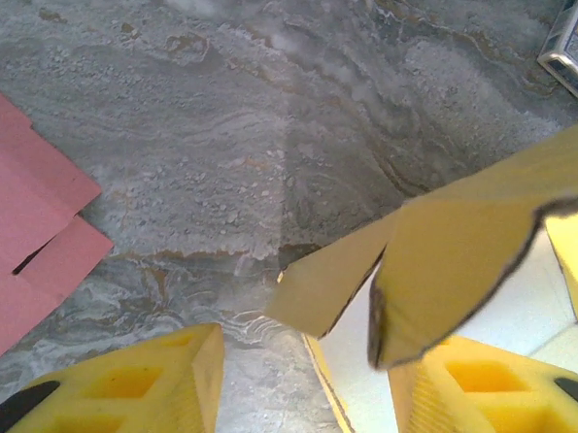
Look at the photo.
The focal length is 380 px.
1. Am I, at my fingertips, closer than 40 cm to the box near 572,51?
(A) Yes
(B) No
A
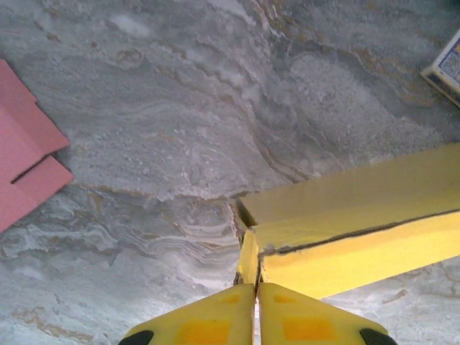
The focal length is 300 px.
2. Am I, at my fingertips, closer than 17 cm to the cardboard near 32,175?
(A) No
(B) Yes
A
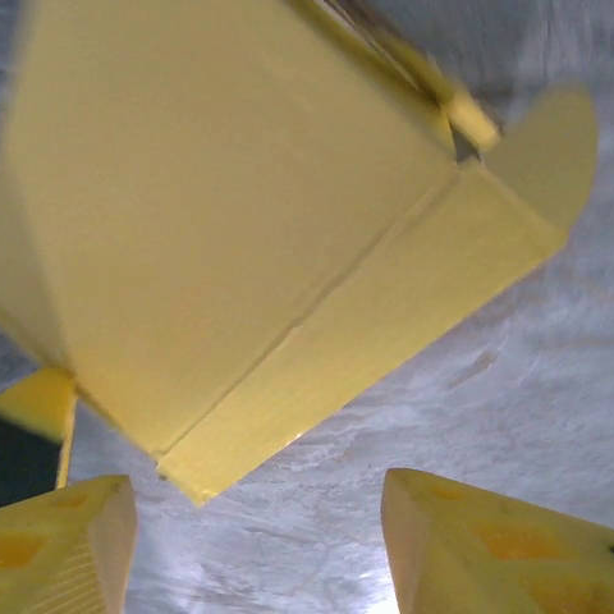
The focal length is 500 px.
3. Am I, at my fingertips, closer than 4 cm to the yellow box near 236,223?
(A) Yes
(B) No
B
